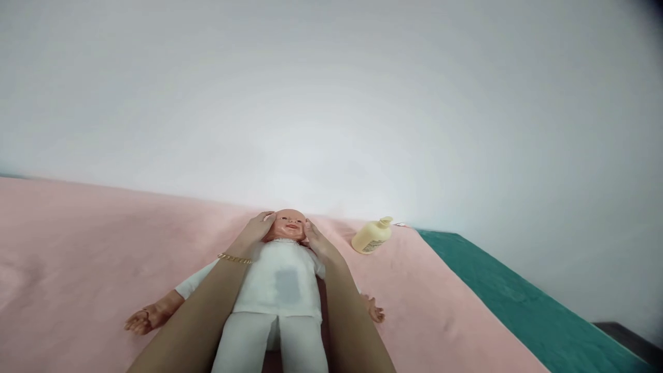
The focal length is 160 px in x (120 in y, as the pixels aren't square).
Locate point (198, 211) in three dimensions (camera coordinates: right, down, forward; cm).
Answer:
(-39.0, 9.6, 44.6)

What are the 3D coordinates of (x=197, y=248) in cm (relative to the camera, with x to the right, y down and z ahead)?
(-30.2, 18.3, 34.4)

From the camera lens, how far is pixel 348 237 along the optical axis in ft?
1.78

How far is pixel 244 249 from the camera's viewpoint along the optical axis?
0.28m

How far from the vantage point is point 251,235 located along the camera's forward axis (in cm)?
30.3

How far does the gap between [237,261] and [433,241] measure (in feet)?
2.44

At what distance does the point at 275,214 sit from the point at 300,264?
0.16m

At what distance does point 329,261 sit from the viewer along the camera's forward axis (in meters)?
0.33

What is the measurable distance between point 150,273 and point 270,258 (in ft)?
0.72

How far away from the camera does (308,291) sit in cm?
29.2

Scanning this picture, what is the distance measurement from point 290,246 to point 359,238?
22.5cm

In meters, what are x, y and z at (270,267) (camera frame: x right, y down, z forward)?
(-0.113, 0.197, 0.295)

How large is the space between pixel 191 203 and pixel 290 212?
1.131ft

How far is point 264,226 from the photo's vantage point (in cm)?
33.5

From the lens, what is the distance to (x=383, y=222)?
448mm

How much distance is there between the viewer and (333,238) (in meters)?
0.53

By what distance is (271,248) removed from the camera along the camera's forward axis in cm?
33.3
